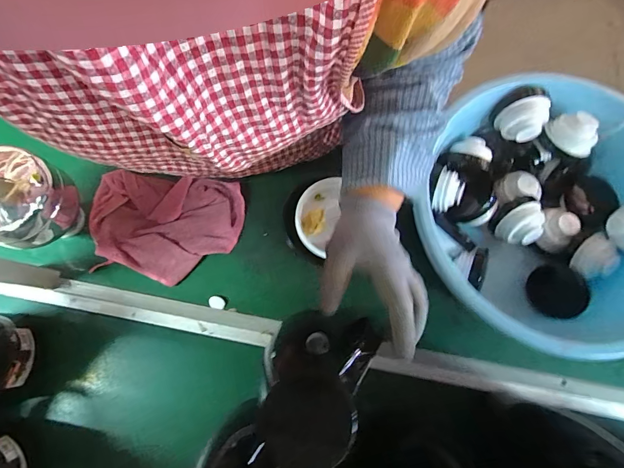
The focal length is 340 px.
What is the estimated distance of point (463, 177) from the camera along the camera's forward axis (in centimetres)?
51.7

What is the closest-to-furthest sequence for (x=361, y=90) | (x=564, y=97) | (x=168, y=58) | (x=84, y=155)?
(x=168, y=58), (x=84, y=155), (x=361, y=90), (x=564, y=97)

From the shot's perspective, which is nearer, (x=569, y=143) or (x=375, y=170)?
(x=375, y=170)

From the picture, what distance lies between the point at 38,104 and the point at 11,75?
0.085 feet

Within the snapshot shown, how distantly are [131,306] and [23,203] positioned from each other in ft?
0.64

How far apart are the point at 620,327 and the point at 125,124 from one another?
1.982 ft

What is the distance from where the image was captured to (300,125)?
0.30 meters

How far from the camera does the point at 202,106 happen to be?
9.21 inches

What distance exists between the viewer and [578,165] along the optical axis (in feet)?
1.67

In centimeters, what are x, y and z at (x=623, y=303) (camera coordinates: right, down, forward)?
(41.8, 9.3, 45.4)

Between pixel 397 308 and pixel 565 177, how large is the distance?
1.385 feet

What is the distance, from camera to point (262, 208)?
0.56 m

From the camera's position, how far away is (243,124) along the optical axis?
10.55 inches

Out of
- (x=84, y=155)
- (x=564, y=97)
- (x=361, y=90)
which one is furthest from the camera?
(x=564, y=97)

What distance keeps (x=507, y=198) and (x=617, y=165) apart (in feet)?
0.62

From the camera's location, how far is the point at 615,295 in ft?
1.55

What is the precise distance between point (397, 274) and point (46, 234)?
508mm

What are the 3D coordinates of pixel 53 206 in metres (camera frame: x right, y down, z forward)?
(-0.342, -0.036, 0.447)

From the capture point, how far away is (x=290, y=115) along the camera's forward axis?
0.914 feet

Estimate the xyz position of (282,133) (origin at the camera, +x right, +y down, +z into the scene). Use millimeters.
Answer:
(-26, -86, 290)

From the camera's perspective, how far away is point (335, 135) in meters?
0.51

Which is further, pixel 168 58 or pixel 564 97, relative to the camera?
pixel 564 97
